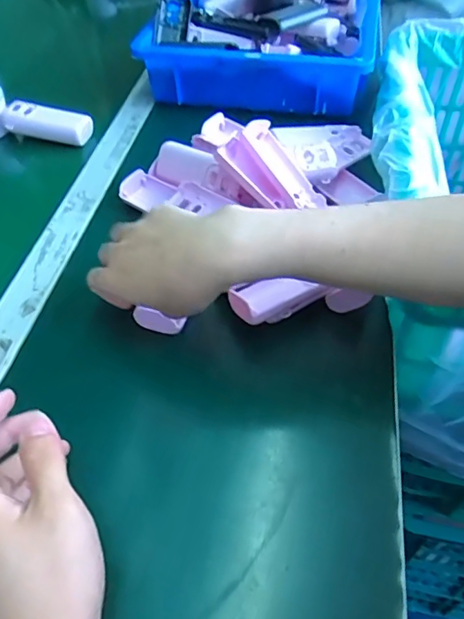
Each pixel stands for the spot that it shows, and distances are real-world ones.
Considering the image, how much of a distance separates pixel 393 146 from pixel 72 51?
165.8 centimetres

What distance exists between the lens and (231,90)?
24.61 inches

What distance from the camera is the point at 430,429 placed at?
46.0cm

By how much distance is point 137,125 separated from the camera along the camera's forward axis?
638 mm

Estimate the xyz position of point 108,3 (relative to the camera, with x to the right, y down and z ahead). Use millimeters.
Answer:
(-244, -607, 997)

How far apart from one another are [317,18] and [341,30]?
3.6 cm

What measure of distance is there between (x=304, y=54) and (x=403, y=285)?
36.6cm

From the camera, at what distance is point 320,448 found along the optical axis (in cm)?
47.9

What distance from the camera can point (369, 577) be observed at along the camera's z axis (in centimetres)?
45.9

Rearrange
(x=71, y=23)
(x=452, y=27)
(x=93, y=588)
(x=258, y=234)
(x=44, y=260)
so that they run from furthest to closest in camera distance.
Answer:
(x=71, y=23) > (x=452, y=27) > (x=44, y=260) > (x=258, y=234) > (x=93, y=588)

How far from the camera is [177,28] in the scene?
25.60 inches

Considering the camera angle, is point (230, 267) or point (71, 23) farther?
point (71, 23)

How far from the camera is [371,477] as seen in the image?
471mm

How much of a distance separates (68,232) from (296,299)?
9.90 inches

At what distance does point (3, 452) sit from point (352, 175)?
41.7 centimetres

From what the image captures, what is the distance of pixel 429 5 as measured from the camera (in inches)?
45.62

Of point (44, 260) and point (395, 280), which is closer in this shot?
point (395, 280)

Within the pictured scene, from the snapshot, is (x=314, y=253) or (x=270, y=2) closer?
(x=314, y=253)

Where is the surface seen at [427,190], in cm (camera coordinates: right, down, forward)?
(16.4, -10.0, 43.0)

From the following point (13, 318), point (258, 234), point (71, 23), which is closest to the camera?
point (258, 234)

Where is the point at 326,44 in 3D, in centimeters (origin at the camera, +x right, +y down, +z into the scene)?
(12.4, -34.5, 66.2)

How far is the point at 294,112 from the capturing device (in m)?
0.633

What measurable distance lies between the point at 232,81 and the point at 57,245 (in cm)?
29.8
